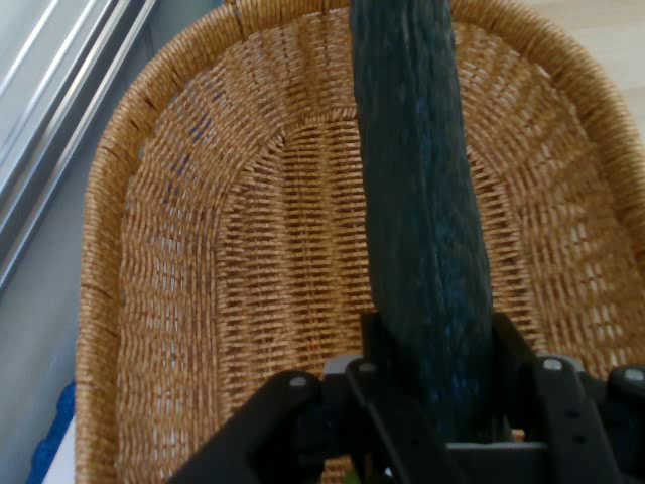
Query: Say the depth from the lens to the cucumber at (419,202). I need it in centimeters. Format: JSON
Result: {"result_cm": 15.4}
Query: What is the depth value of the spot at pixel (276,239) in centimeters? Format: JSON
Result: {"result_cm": 33.5}
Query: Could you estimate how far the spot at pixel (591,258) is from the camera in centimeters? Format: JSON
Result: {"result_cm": 29.1}
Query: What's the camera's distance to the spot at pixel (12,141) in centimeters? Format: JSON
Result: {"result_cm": 39.3}
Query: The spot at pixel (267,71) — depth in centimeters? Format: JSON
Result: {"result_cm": 34.1}
